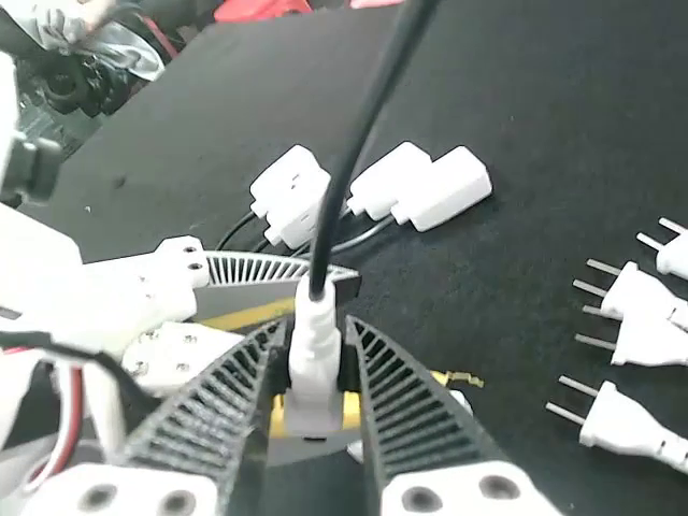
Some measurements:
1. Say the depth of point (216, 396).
That's 97 mm.
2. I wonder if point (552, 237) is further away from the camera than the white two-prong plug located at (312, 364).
yep
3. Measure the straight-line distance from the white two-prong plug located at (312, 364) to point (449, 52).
I'd say 309 mm.
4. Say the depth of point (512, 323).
Its depth is about 226 mm.
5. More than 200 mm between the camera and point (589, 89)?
yep
